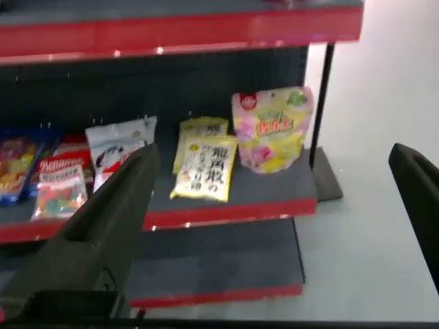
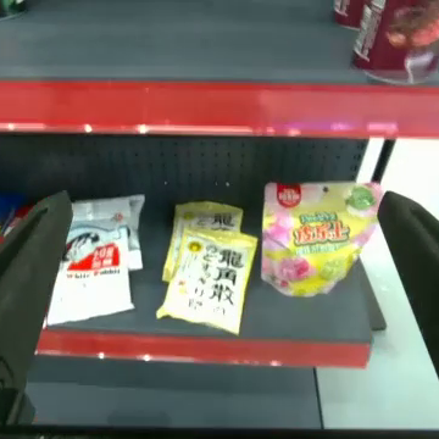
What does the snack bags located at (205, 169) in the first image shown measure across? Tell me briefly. 11.7 cm, roughly.
